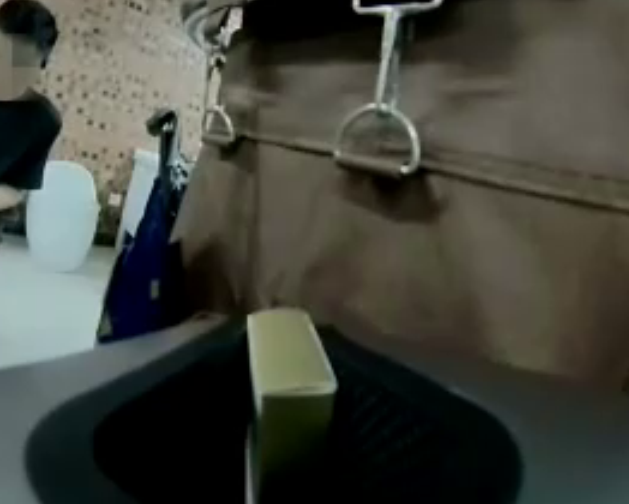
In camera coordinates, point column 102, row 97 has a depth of 2.22 metres.
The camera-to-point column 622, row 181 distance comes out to 0.07 metres.
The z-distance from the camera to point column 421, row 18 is 0.10 metres.
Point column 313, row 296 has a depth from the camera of 0.14 metres.
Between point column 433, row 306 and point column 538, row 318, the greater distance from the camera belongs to point column 433, row 306.
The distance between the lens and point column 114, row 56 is 2.15 metres.
